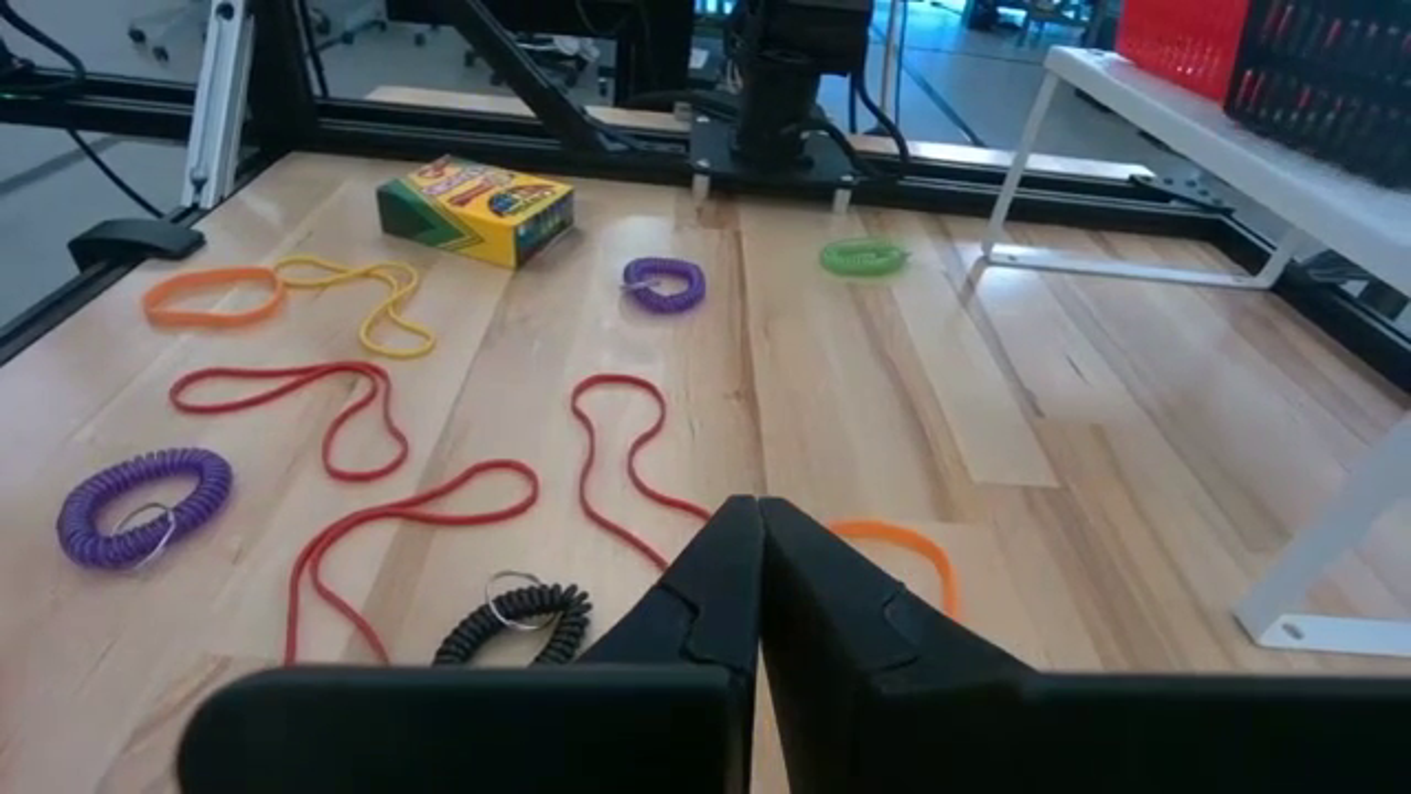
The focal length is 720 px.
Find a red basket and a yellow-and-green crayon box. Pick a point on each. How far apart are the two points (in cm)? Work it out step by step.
Red basket: at (1178, 34), depth ≈ 36.2 cm
Yellow-and-green crayon box: at (481, 210), depth ≈ 41.8 cm
Difference across the image ≈ 38.1 cm
Depth difference = 41.8 − 36.2 = 5.6 cm
Distance = √(difference across the image² + depth difference²) = √(38.1² + 5.6²) = 38.5 cm
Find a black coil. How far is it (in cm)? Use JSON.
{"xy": [545, 598], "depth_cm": 23.2}
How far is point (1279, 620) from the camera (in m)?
0.266
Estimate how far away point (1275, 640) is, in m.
0.259
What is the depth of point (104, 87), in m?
0.538
